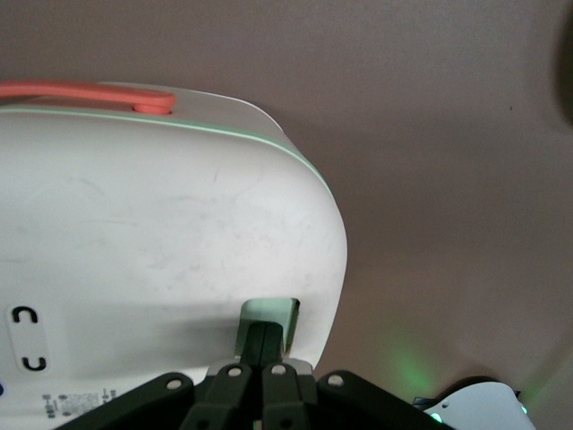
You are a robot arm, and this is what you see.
Operator: Which one is more in the foreground, the spot at x=426, y=293 or the lid at x=170, y=252? Tell me briefly.
Robot: The lid at x=170, y=252, I think.
Operator: What's the z-distance of the spot at x=502, y=368 from the camera (cm)? Tell me briefly.
Robot: Around 51.0 cm.
Operator: distance from camera to the spot at x=15, y=211 (cm)? Tell me briefly.
Robot: Around 11.2 cm.
Operator: Tell me the distance from the camera to the spot at x=286, y=96. I need it in cm. Tell me briefly.
Robot: About 28.7 cm.
Operator: For this image, determine the depth of the spot at x=520, y=94. I need it in cm. Tell me briefly.
Robot: Roughly 31.9 cm.
Operator: Tell me how far it is between the lid at x=170, y=252 and the spot at x=286, y=96. I need it in cm. Tell me briefly.
Robot: ~20.0 cm
Operator: Which is closer: the spot at x=415, y=68, the spot at x=224, y=211? Tell me briefly.
Robot: Closer: the spot at x=224, y=211
Operator: dist the spot at x=415, y=68 to the spot at x=502, y=368 (cm)? Answer in a sentence.
Robot: It's about 46.5 cm.
